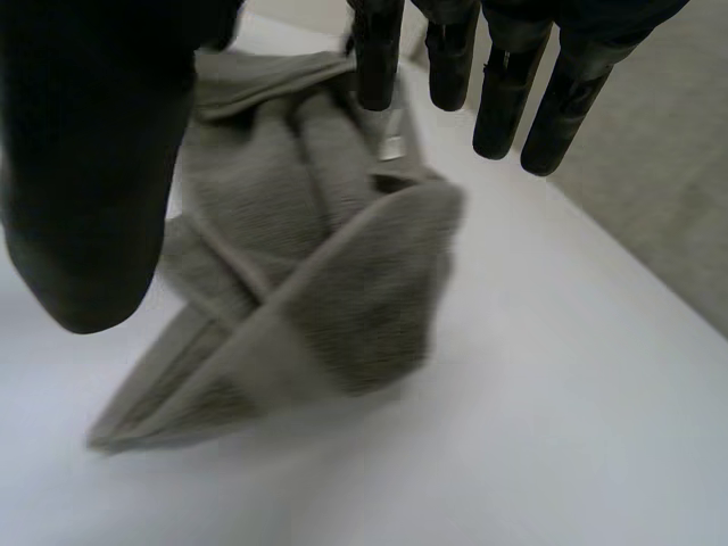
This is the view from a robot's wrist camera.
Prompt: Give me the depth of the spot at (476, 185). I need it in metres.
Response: about 0.612 metres

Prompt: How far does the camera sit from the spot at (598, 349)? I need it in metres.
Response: about 0.460 metres

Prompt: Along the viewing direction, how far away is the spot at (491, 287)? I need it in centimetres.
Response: about 46.1 centimetres

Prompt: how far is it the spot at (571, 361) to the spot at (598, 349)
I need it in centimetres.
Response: about 5.2 centimetres

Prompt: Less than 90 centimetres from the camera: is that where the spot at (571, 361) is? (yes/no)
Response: yes

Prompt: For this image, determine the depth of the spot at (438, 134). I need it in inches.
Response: about 27.1 inches

